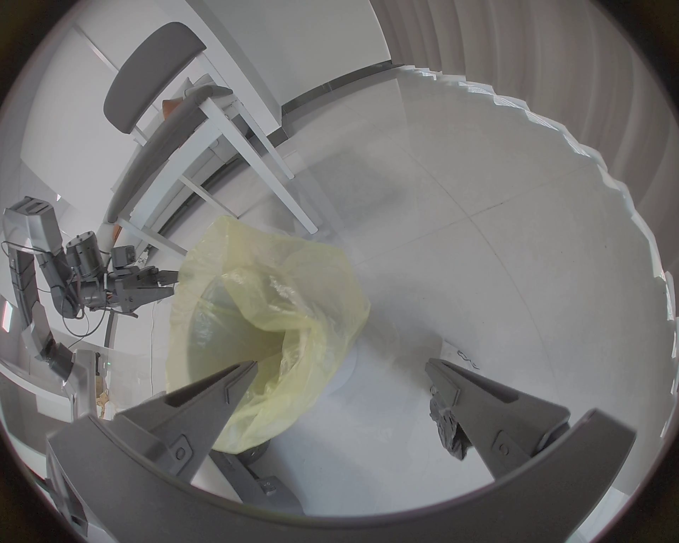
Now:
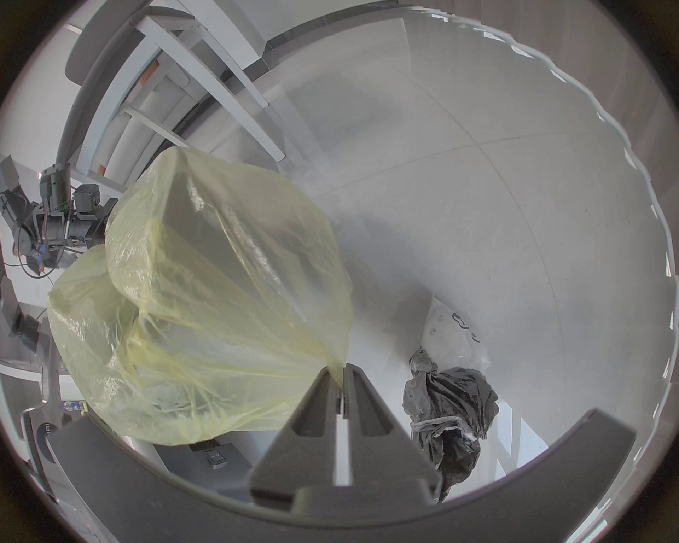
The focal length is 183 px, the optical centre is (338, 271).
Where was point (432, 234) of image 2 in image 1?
[438, 295]
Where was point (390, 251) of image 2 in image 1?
[409, 309]
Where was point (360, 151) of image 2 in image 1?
[380, 230]
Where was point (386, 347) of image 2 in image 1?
[410, 381]
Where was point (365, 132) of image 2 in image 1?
[382, 213]
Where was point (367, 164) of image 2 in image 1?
[386, 241]
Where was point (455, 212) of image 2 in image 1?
[454, 276]
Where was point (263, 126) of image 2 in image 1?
[292, 198]
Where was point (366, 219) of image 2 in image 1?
[389, 285]
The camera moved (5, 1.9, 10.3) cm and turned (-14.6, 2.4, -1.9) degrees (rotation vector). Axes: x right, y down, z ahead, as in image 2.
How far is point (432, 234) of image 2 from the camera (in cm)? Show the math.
In image 1: (438, 295)
Lens distortion: too large to triangulate
Depth by eye ~ 24.9 cm
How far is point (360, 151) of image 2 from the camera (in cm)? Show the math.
In image 1: (380, 230)
Lens distortion: too large to triangulate
Depth by eye ~ 31.7 cm
